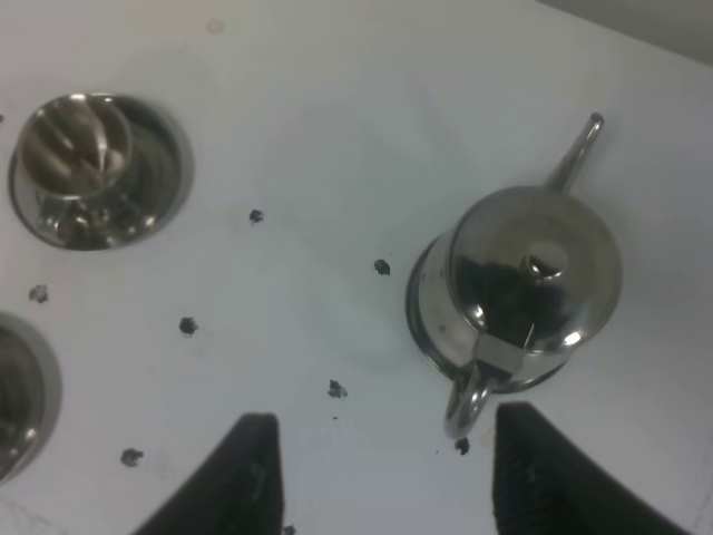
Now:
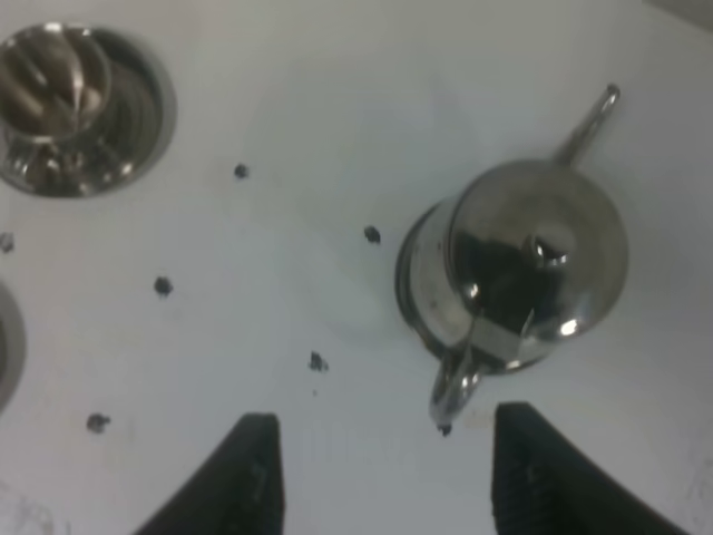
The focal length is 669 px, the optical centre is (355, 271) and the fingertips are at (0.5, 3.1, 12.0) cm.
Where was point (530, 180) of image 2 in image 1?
[524, 205]
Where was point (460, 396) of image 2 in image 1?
[471, 410]
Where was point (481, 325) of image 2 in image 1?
[485, 341]
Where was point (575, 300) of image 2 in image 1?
[575, 313]
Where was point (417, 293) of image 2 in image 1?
[426, 319]
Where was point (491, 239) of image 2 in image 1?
[490, 261]
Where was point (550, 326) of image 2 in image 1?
[552, 338]
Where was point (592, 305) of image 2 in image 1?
[591, 317]
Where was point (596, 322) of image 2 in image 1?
[596, 332]
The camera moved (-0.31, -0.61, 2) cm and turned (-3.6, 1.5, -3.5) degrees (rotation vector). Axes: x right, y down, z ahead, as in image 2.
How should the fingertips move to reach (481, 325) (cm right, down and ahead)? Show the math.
Match in image 1: (485, 341)
Lens distortion: small
Corrected for the turn = (485, 341) rotated by (3.6, -1.5, 3.5) degrees = (463, 306)
Parallax in y = 306 − 325 = -19 px
Pixels from centre = 306 − 271 = 35 px
Depth = (focal length × move down − pixels from centre × move ahead) ÷ parallax = (669 × (-0.61) − 35 × 2) ÷ (-19) = (-408.09 − 70) ÷ (-19) = -478.09 ÷ (-19) = 25.2 cm
Right of the camera = (x − centre x) × depth ÷ focal length = (481 − 355) × 25.2 ÷ 669 = 4.7 cm
Down from the camera = (y − centre y) × depth ÷ focal length = (325 − 271) × 25.2 ÷ 669 = 2.0 cm
Offset = (right, down, depth) − fingertips = (4.7, 2.0, 25.2) − (0.5, 3.1, 12.0) = (4.2, -1.1, 13.2) cm
Is that point where the fingertips would close? no
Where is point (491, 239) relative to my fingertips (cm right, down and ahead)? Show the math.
Match in image 1: (490, 261)
Lens distortion: small
Corrected for the turn = (490, 261) rotated by (3.6, -1.5, 3.5) degrees = (474, 227)
Parallax in x = 474 − 491 = -17 px
Pixels from centre = 474 − 355 = 119 px
Depth = (focal length × move right − pixels from centre × move ahead) ÷ parallax = (669 × (-0.31) − 119 × 2) ÷ (-17) = (-207.39 − 238) ÷ (-17) = -445.39 ÷ (-17) = 26.2 cm
Right of the camera = (x − centre x) × depth ÷ focal length = (491 − 355) × 26.2 ÷ 669 = 5.3 cm
Down from the camera = (y − centre y) × depth ÷ focal length = (239 − 271) × 26.2 ÷ 669 = -1.3 cm
Offset = (right, down, depth) − fingertips = (5.3, -1.3, 26.2) − (0.5, 3.1, 12.0) = (4.8, -4.4, 14.2) cm
Is that point where the fingertips would close? no
